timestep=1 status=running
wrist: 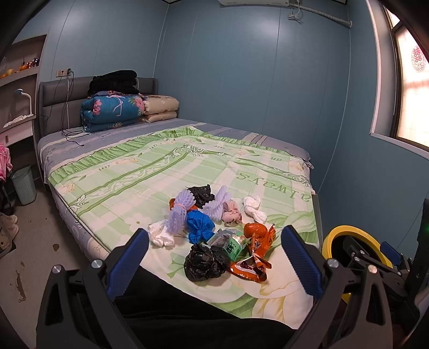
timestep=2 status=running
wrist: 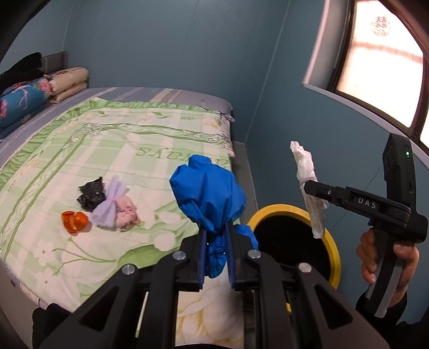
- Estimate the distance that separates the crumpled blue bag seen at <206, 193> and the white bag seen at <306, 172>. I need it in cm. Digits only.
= 15.9
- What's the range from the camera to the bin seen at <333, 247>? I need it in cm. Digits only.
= 32.2
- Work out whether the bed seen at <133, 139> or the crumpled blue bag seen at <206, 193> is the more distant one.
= bed
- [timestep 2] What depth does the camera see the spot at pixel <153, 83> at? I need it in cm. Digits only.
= 143.6
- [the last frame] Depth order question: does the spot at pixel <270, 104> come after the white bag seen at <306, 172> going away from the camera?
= yes
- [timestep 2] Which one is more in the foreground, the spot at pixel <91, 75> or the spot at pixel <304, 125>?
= spot at pixel <304, 125>
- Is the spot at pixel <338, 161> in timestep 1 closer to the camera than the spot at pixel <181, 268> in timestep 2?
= no
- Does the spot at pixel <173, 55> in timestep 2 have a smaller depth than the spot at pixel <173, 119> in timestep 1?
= yes
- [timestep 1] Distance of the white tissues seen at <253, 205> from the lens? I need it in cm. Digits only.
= 50.7
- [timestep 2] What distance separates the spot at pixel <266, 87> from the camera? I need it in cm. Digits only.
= 136.4
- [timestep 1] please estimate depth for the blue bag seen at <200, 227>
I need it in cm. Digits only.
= 37.3
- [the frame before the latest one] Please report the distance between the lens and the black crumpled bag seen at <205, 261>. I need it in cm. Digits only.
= 26.3
